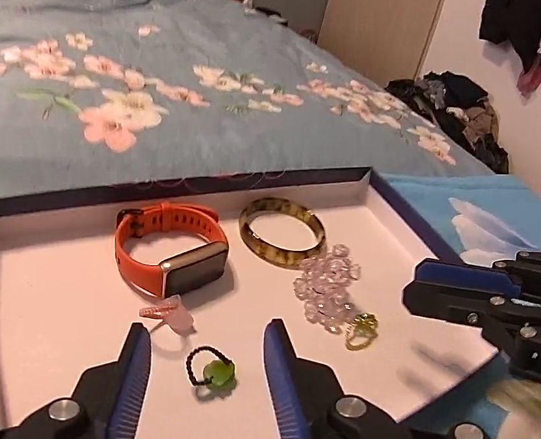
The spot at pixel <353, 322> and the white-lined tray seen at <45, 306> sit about 6.9 inches from each other.
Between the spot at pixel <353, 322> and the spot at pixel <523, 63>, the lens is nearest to the spot at pixel <353, 322>.
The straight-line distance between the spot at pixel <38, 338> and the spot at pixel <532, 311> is 9.0 inches.
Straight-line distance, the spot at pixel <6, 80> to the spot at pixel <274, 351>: 20.8 inches.
